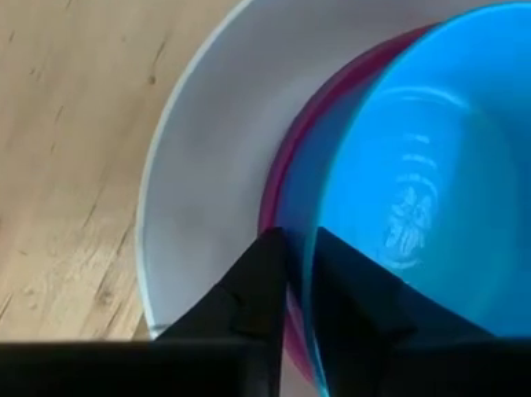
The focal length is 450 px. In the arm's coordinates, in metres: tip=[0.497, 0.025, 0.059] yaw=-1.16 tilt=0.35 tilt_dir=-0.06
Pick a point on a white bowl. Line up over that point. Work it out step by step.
White bowl: pixel (201, 154)
Going straight down, the gripper lands at: (258, 213)
Gap right in the image ≈ -0.020 m
Gap up in the image ≈ 0.022 m
Image right, in the arm's axes = (cos(yaw), sin(yaw)) = (cos(-1.16), sin(-1.16)) = (0.399, -0.917)
Image up, in the arm's axes = (-sin(yaw), cos(yaw)) = (0.917, 0.399)
Move = gap right * image right + gap up * image up = -0.020 * (0.399, -0.917) + 0.022 * (0.917, 0.399) = (0.012, 0.027) m
Goal = tip + move = (0.497, 0.025) + (0.012, 0.027) = (0.509, 0.052) m
Distance to move = sqrt(0.012^2 + 0.027^2) = 0.030 m
Lined up already (within 0.02 m)? 0.030 >= 0.02, so no
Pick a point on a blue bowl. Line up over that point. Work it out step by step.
Blue bowl: pixel (497, 180)
Going straight down, the gripper lands at: (258, 213)
Gap right in the image ≈ 0.076 m
Gap up in the image ≈ 0.013 m
Image right, in the arm's axes = (cos(yaw), sin(yaw)) = (cos(-1.16), sin(-1.16)) = (0.399, -0.917)
Image up, in the arm's axes = (-sin(yaw), cos(yaw)) = (0.917, 0.399)
Move = gap right * image right + gap up * image up = 0.076 * (0.399, -0.917) + 0.013 * (0.917, 0.399) = (0.042, -0.065) m
Goal = tip + move = (0.497, 0.025) + (0.042, -0.065) = (0.539, -0.040) m
Distance to move = sqrt(0.042^2 + (-0.065)^2) = 0.077 m
Lined up already (within 0.02 m)? 0.077 >= 0.02, so no
